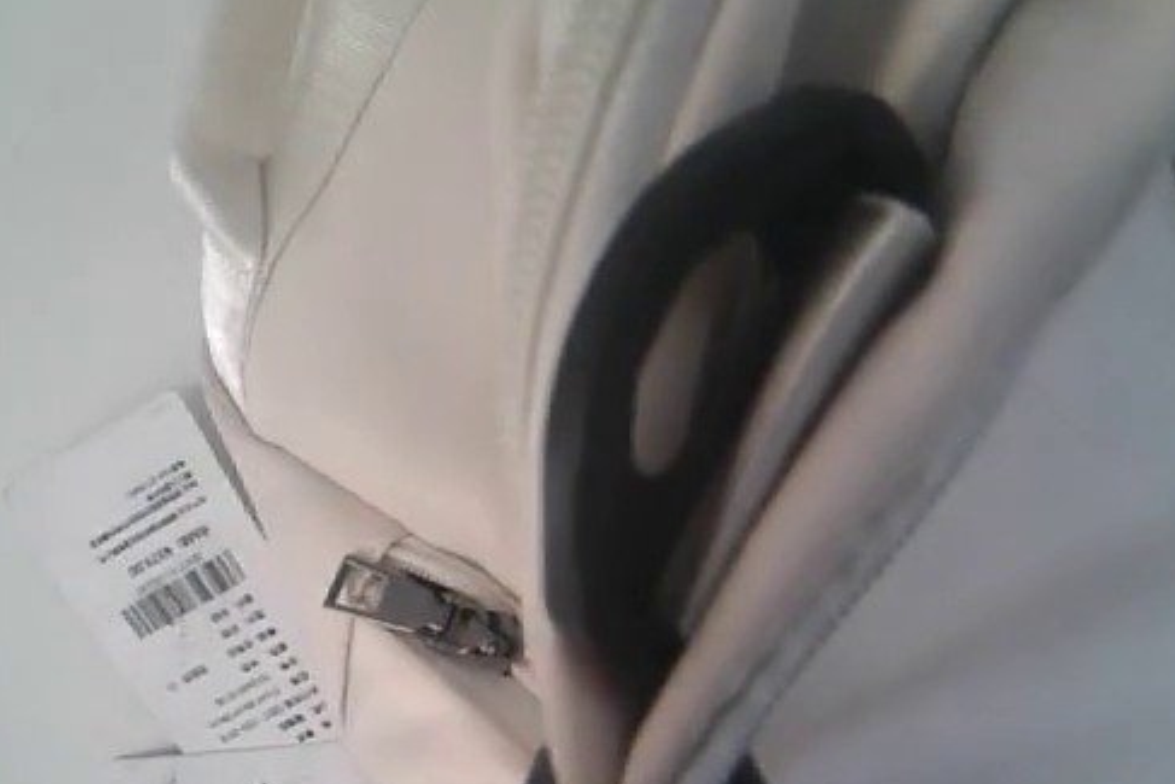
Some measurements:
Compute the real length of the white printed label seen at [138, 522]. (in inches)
approximately 3.4 in

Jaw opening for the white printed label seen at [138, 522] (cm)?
approximately 4.5 cm

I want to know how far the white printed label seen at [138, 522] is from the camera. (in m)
approximately 0.287 m

